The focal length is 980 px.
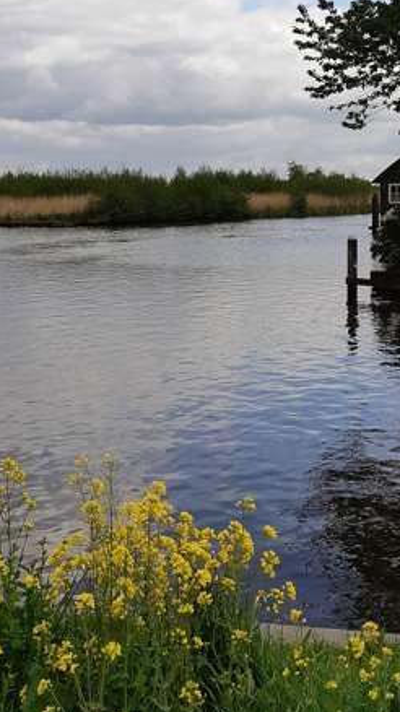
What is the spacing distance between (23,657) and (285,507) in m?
4.88

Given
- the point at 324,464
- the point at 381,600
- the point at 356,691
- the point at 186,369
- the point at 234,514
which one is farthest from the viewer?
the point at 186,369

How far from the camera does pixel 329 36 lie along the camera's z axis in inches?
1152

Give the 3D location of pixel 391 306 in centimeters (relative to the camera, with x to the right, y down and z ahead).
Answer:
(458, -120, 2353)

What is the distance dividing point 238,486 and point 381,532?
5.34 ft

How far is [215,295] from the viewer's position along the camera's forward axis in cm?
2535

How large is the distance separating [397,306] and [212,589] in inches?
768

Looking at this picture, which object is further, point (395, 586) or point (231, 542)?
point (395, 586)

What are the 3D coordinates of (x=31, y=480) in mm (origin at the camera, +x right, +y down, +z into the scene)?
(-1626, 1187, 9706)

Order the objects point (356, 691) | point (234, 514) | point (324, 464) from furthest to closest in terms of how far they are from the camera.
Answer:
point (324, 464) > point (234, 514) > point (356, 691)

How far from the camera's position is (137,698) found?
3926mm

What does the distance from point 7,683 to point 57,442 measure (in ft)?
24.1

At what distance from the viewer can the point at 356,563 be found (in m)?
7.57

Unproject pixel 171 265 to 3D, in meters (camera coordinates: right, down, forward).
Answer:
(-1.00, -3.17, 34.31)

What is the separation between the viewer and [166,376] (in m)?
15.0

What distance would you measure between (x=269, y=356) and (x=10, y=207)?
185 feet

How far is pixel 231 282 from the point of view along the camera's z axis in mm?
28612

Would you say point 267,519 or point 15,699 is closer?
point 15,699

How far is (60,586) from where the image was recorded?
4557 mm

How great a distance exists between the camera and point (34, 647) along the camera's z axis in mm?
4148

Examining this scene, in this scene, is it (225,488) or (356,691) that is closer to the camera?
(356,691)

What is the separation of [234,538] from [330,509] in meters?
4.63

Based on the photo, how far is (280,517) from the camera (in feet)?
28.1
